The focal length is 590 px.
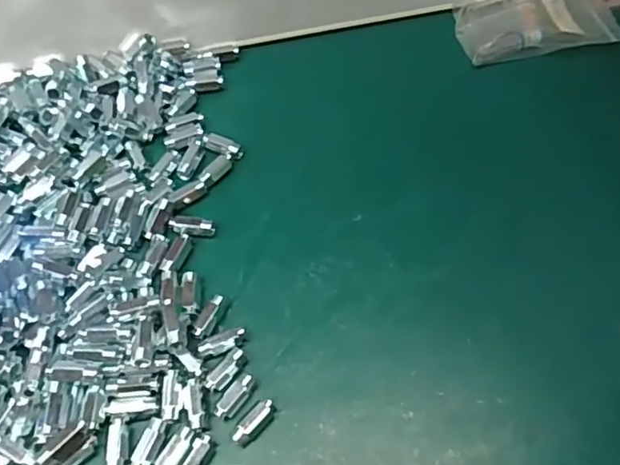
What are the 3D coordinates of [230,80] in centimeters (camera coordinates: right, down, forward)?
(-5.9, -11.4, 44.9)

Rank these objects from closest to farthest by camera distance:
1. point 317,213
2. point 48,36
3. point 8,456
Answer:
point 8,456
point 317,213
point 48,36

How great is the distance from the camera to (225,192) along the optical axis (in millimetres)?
401

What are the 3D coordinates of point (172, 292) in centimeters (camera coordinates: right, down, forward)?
(-8.1, 3.6, 35.4)

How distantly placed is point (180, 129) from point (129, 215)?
0.077 metres

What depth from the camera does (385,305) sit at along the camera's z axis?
353 mm

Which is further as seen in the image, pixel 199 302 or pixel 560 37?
pixel 560 37

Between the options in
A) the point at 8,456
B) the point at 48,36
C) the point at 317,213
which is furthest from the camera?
the point at 48,36

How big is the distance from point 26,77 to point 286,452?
0.321m

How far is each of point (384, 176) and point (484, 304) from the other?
0.364 ft

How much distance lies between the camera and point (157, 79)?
438 mm

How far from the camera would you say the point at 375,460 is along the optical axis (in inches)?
12.17

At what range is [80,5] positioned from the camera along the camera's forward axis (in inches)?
17.59

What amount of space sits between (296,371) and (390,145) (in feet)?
0.572

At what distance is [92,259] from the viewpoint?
0.368m

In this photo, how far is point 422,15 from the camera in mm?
484

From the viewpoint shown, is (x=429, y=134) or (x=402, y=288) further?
(x=429, y=134)

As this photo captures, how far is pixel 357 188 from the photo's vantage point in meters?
0.399

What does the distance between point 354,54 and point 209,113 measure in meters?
0.124

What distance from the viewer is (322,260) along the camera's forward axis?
1.214ft

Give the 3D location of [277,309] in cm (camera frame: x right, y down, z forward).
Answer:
(-2.0, 4.7, 35.6)

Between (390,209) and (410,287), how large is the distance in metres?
0.058
